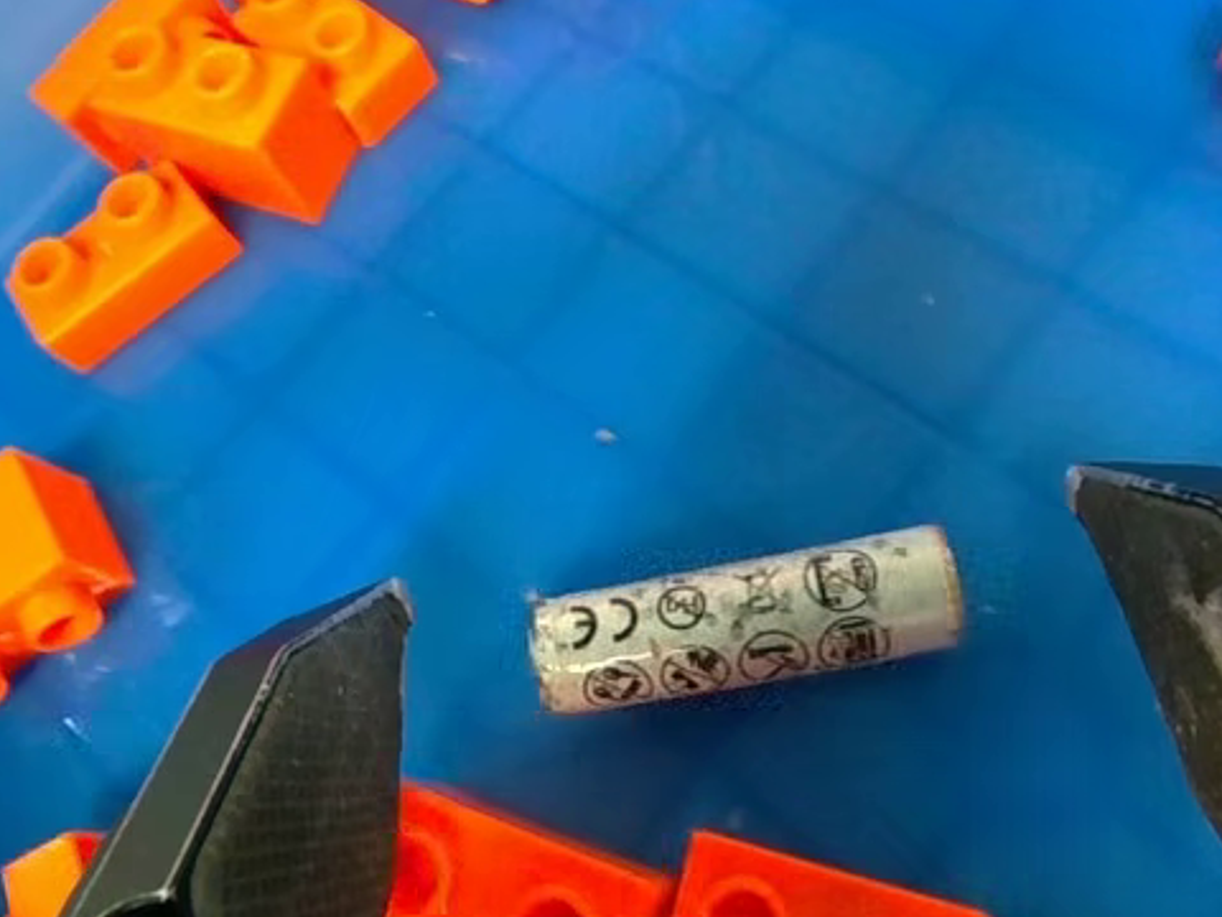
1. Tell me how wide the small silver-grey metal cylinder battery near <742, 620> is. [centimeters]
Approximately 1.4 cm.
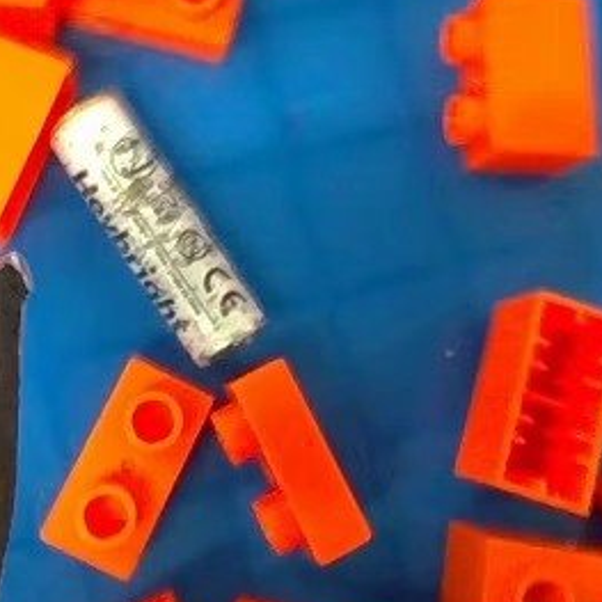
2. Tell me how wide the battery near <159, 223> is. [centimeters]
Approximately 1.3 cm.
